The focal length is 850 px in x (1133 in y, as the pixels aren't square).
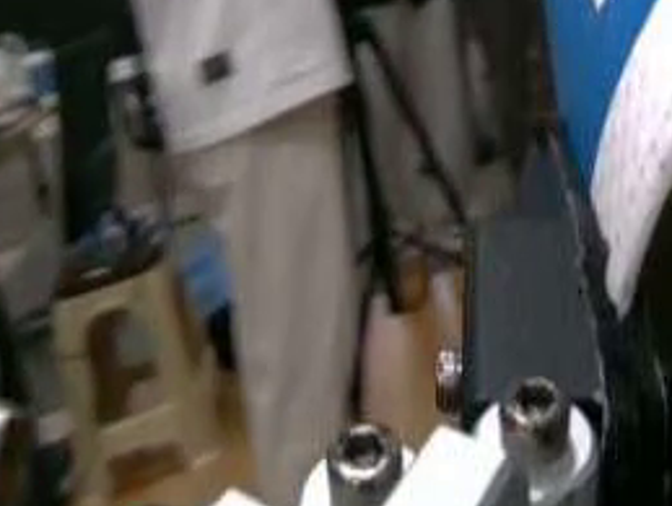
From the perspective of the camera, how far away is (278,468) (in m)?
1.366

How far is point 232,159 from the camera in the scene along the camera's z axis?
4.073ft

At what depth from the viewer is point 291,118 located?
1.219 meters

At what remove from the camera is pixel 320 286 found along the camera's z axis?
1291mm

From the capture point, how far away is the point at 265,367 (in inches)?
52.08
